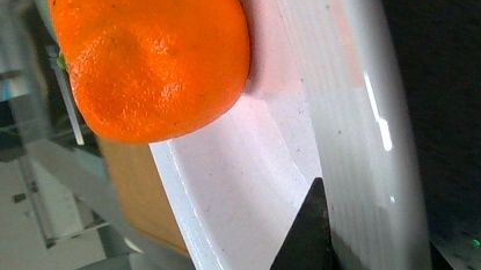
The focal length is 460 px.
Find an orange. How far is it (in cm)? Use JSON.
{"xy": [148, 17], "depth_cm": 12.4}
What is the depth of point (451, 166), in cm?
15.5
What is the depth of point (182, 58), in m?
0.128
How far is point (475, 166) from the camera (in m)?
0.148
